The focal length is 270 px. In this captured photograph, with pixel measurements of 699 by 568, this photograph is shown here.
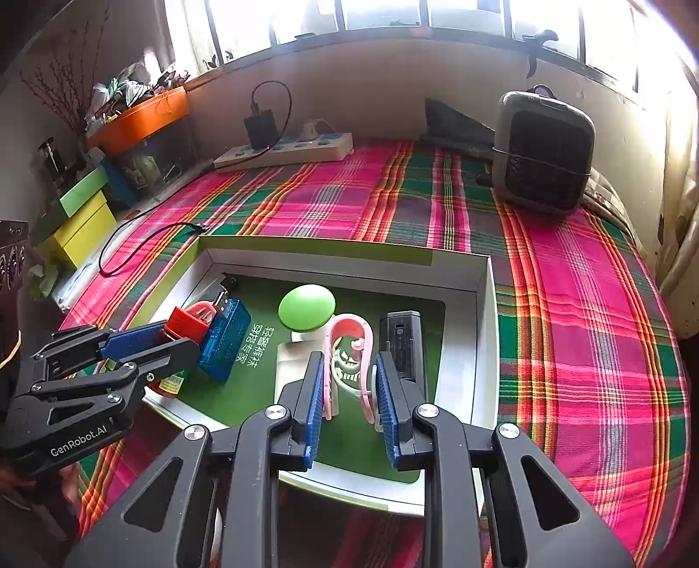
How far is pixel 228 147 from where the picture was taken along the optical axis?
0.516m

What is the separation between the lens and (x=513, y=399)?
12.8 centimetres

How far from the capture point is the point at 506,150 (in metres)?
0.216

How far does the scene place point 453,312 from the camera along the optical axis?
171 millimetres

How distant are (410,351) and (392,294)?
0.199 feet

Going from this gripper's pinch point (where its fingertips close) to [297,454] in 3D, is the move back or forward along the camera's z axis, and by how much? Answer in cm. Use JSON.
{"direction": "back", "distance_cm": 6.6}

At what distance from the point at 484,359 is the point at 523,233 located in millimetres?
163

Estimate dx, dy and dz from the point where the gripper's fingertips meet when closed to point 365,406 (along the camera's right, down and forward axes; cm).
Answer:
(0.7, 1.4, -1.6)

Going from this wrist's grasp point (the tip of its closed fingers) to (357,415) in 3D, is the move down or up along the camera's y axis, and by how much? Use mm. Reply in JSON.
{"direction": "down", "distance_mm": 30}

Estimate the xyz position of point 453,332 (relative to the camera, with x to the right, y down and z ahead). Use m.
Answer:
(0.068, 0.025, 0.162)

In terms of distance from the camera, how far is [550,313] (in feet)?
0.527

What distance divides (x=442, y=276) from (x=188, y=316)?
17.2 cm

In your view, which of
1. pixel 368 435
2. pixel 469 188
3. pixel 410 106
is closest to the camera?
pixel 368 435

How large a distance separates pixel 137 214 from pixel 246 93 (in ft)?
1.099

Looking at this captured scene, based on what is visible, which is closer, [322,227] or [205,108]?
[322,227]

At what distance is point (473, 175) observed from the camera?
30.9 cm

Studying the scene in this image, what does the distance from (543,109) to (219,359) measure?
354mm

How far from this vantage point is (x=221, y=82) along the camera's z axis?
0.397 metres

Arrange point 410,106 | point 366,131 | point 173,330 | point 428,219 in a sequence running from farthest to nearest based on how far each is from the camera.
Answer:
1. point 366,131
2. point 410,106
3. point 428,219
4. point 173,330

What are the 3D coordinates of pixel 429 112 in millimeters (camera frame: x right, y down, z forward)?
(136, -301, 357)

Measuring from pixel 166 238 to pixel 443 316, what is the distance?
0.351 metres

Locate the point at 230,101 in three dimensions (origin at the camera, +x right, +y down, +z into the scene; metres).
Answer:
(-0.253, -0.413, 0.429)

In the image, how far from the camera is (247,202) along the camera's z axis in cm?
32.2

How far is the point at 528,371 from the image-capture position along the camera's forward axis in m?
0.137

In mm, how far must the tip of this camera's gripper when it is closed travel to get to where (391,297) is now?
73

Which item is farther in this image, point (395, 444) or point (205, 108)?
point (205, 108)

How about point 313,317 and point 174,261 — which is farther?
point 174,261
